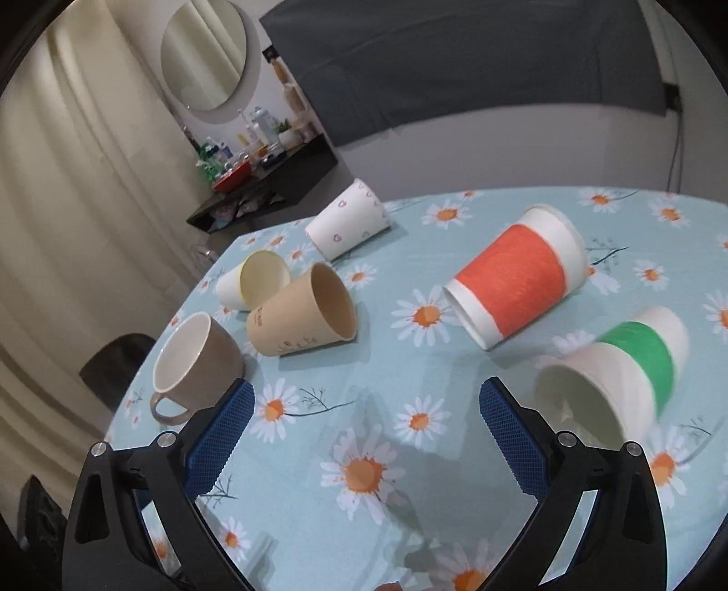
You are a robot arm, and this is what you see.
Going sideways from the right border of the picture to the tan paper cup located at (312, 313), would the path cross the beige ceramic mug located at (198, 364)'s horizontal position?
=> No.
From the camera's view, can you rule out the tan paper cup being to the right of the beige ceramic mug?
=> No.
